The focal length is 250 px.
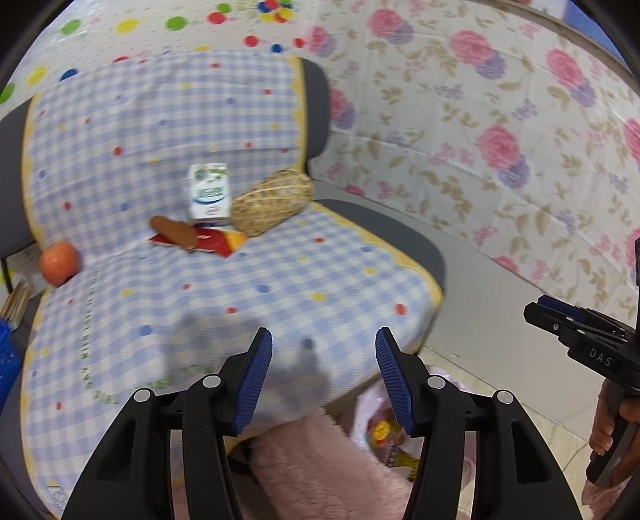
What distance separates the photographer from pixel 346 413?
13.73 inches

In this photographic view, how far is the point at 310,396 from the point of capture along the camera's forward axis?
20.5 cm

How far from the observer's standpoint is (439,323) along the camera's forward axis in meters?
0.727

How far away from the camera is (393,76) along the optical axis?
0.485 m

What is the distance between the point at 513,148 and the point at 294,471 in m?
0.705

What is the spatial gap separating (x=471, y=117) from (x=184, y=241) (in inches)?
25.61

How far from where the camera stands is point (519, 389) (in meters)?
0.584

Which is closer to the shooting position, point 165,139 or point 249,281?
point 249,281

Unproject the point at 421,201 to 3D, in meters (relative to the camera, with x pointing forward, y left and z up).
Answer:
(0.610, -0.268, 0.193)

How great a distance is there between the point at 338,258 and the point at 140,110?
409 millimetres

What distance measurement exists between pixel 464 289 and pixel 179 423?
72.3 centimetres

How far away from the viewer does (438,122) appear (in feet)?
1.581

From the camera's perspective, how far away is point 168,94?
0.894ft

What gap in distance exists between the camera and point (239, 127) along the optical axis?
15.13 inches

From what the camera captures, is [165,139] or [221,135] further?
[221,135]

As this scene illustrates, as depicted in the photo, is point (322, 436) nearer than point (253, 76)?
Yes

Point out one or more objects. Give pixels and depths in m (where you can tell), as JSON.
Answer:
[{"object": "woven basket", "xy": [271, 202], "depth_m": 0.362}, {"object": "milk carton", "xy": [209, 192], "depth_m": 0.365}, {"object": "orange fruit", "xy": [59, 262]}, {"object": "checked cloth", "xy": [247, 304], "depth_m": 0.246}, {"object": "pink fluffy fabric", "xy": [320, 472], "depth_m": 0.190}]

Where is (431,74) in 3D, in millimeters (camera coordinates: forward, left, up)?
(424, -272, 495)
